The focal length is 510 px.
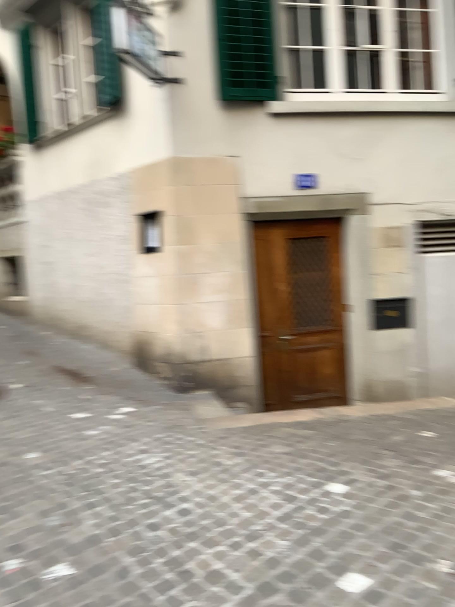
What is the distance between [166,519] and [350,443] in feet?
4.93

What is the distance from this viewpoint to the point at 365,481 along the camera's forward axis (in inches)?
113

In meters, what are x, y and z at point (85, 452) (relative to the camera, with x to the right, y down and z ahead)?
(-0.96, 1.06, 3.44)

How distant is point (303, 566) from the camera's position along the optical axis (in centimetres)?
212

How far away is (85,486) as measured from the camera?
2.96 m

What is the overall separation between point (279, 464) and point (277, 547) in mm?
897

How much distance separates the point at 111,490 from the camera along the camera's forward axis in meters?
2.89

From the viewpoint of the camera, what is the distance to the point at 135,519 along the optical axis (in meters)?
2.57

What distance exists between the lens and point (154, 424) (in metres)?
4.03

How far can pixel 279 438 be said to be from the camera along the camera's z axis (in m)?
3.63

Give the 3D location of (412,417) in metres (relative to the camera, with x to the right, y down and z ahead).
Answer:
(1.49, 0.97, 4.07)

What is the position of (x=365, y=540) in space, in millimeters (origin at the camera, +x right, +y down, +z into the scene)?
(621, 1092, 2271)

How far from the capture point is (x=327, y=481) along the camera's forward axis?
9.45ft

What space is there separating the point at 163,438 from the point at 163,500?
95 centimetres

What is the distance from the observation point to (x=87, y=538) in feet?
7.96
